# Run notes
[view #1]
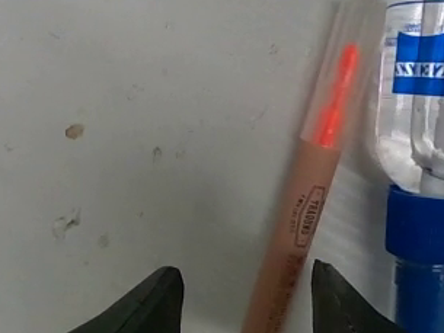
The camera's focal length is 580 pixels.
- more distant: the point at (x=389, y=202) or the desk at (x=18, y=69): the desk at (x=18, y=69)
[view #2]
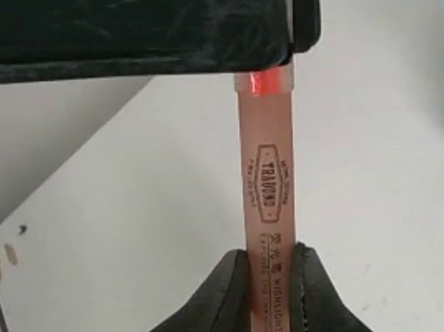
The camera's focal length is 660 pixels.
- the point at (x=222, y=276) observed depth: 5 inches
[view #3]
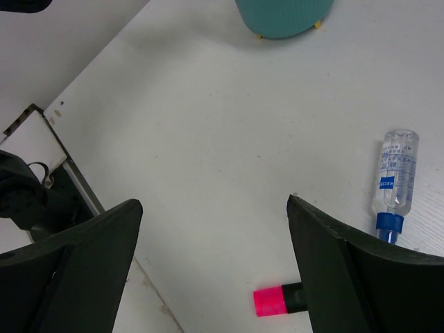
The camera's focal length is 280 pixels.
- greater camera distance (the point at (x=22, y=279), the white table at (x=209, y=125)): the white table at (x=209, y=125)
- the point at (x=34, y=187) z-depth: 14 inches
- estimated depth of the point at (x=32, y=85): 23 inches
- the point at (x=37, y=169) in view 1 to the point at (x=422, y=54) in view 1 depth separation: 2 inches
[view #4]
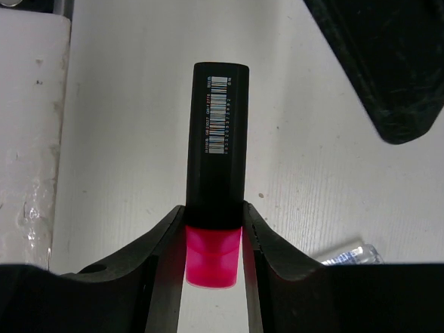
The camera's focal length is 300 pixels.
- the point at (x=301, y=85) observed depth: 12 inches
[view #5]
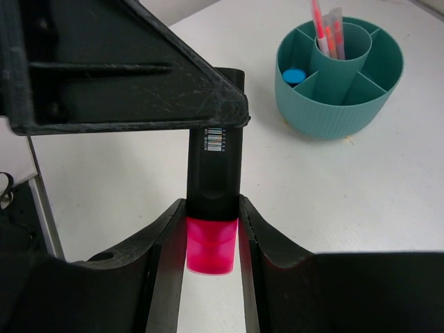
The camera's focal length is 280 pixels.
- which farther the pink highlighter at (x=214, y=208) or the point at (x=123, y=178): the point at (x=123, y=178)
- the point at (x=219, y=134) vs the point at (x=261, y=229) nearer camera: the point at (x=261, y=229)
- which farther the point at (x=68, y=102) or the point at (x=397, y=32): the point at (x=397, y=32)
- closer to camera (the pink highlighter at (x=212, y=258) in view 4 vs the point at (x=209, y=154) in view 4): the pink highlighter at (x=212, y=258) in view 4
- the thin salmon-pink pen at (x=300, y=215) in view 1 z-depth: 6 inches
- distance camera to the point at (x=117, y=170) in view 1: 7 inches
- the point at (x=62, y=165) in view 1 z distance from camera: 7 inches
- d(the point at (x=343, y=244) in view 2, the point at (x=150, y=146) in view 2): 9 inches
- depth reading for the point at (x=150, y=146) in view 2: 23 inches
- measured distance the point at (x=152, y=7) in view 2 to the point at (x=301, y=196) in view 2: 14 inches
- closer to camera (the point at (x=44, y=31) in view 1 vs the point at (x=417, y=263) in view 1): the point at (x=417, y=263) in view 1
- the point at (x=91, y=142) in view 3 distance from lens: 19 inches
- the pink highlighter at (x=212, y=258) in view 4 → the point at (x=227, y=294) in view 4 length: 2 inches
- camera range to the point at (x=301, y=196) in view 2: 18 inches
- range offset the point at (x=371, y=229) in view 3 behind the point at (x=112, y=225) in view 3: 7 inches
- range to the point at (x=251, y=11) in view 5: 21 inches
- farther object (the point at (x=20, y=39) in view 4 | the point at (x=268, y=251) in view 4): the point at (x=20, y=39) in view 4
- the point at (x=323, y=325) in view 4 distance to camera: 1 inch
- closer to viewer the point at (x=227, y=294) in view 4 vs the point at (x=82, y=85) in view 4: the point at (x=227, y=294) in view 4
